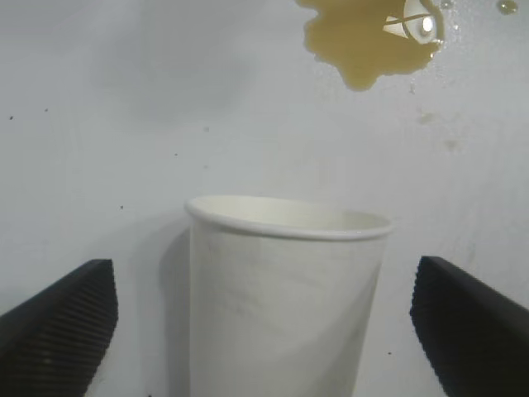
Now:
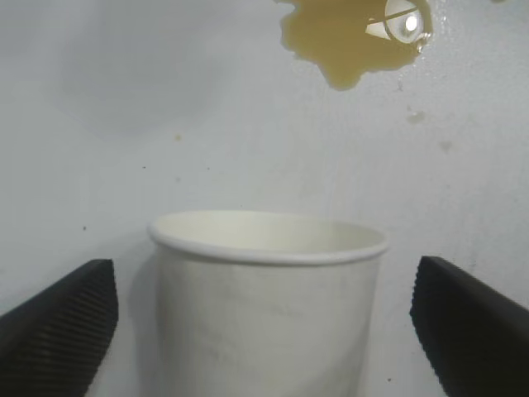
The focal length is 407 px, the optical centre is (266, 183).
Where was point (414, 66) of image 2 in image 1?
[426, 71]
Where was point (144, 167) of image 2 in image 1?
[177, 154]
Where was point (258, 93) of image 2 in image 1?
[281, 91]
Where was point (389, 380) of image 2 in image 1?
[389, 353]
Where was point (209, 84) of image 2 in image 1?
[237, 81]
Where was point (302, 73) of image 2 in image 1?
[322, 73]
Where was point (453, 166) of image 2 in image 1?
[457, 164]
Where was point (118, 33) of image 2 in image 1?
[158, 32]
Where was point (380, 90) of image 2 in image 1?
[393, 92]
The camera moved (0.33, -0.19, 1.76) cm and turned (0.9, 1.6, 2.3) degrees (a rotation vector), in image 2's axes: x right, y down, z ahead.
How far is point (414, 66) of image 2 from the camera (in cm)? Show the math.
Match in image 1: (426, 71)
Lens distortion: small
With the camera's turn undone = (426, 71) rotated by (-0.9, -1.6, -2.3) degrees = (408, 73)
Shift in y = 73 − 66 = 7 px, too small to triangulate
Depth by eye ≈ 16.6 cm
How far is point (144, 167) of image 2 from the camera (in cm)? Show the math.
Match in image 1: (177, 154)
Lens distortion: small
With the camera's turn undone = (177, 154) rotated by (-0.9, -1.6, -2.3) degrees = (164, 164)
Shift in x = 164 − 144 = 20 px
Pixels from centre = 164 − 266 = -102 px
Depth = (focal length × move right − pixels from centre × move ahead) / shift = (407 × 0.33 − (-102) × 1.76) / 20 = (134.31 − (-179.52)) / 20 = 313.83 / 20 = 15.7 cm
